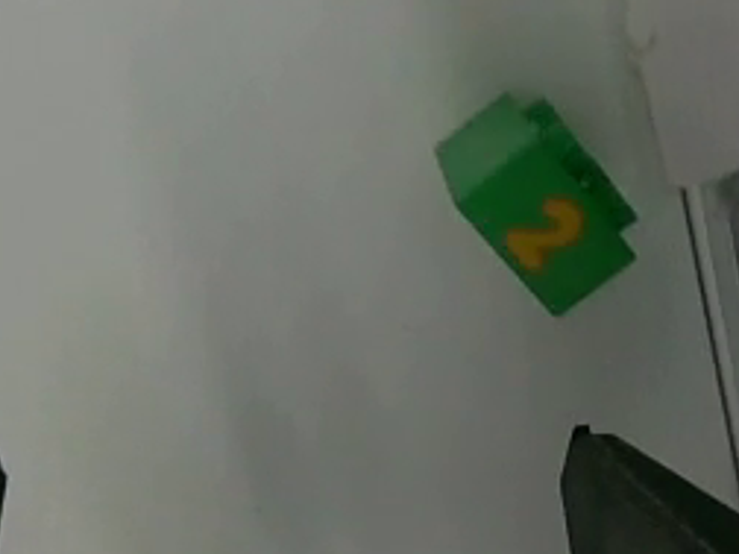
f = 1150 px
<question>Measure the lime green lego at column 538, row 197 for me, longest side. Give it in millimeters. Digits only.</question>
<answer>41</answer>
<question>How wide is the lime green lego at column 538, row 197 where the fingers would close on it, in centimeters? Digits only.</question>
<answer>2.4</answer>
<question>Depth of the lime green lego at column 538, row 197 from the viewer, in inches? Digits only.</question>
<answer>8.1</answer>
